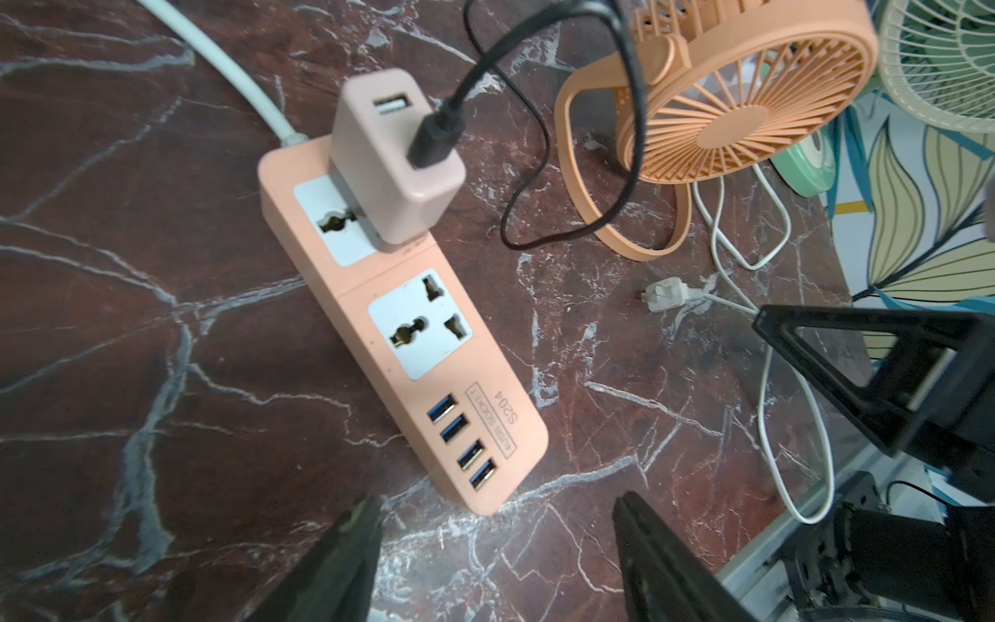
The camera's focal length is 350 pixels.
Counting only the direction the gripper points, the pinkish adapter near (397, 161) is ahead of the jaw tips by 50 millimeters.
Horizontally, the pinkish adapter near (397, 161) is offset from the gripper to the left.
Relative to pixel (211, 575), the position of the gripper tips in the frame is higher.
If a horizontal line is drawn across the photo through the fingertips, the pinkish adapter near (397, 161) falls above it.
